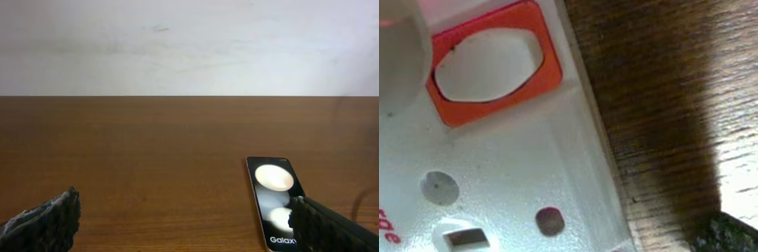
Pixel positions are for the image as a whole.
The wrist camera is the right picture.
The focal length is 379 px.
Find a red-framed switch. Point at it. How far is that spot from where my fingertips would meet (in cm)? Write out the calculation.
Where the fingertips would meet: at (523, 226), depth ≈ 9.5 cm
Red-framed switch: at (493, 65), depth ≈ 6.0 cm
Forward = object depth - fingertip depth = 6.0 - 9.5 = -3.5 cm
Right of the fingertips ≈ -0.5 cm
Down from the fingertips ≈ -3.8 cm
Distance = sqrt(forward^2 + right^2 + down^2) = sqrt((-3.5)^2 + (-0.5)^2 + (-3.8)^2) = 5.2 cm
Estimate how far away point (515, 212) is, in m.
0.070
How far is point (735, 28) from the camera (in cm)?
7.7
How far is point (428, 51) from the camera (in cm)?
5.9
